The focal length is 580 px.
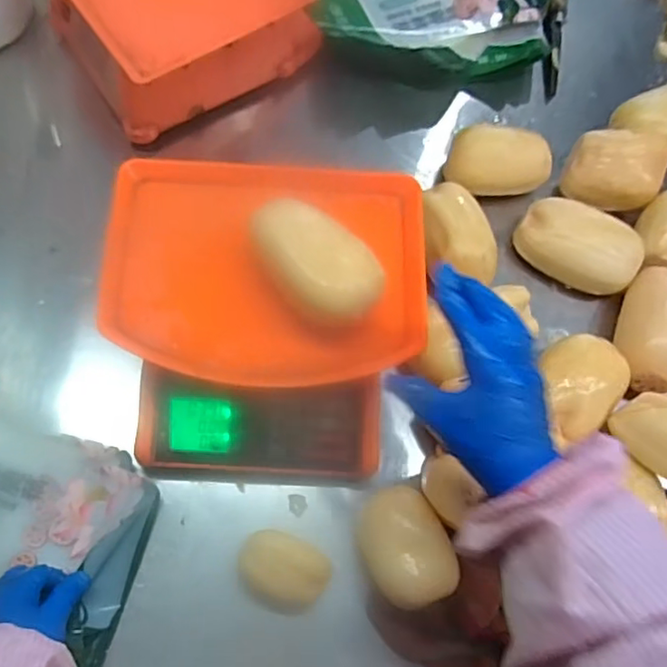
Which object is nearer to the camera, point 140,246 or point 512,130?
point 140,246

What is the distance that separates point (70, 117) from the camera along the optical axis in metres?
0.925

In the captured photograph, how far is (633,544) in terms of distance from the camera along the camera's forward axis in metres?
0.364

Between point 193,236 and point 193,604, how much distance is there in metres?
0.350

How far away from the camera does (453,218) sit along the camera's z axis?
0.667 m

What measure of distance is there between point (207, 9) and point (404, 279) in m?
0.379

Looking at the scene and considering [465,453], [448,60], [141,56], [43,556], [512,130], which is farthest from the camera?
[448,60]

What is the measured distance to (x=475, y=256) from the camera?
0.651 meters

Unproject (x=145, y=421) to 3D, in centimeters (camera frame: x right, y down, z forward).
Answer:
(-17.9, 8.5, 52.1)

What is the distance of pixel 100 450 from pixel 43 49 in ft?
2.034

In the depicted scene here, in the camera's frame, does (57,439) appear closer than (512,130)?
Yes

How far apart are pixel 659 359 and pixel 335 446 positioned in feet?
1.125

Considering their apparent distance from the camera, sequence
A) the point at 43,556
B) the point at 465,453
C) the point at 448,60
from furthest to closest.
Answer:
the point at 448,60 → the point at 43,556 → the point at 465,453

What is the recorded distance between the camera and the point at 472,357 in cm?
42.4

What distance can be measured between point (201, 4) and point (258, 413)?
0.450m

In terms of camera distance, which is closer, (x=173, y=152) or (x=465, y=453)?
(x=465, y=453)

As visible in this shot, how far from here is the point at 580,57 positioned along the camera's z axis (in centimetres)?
85.8

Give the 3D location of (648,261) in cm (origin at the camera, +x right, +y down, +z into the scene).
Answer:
(33.5, -7.0, 70.9)

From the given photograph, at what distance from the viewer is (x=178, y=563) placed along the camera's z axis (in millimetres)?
524

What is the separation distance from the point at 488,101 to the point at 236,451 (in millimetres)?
561

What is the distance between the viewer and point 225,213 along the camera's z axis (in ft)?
1.879

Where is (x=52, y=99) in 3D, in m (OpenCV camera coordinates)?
(-0.434, -0.349, 0.887)

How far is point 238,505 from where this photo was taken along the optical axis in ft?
1.823
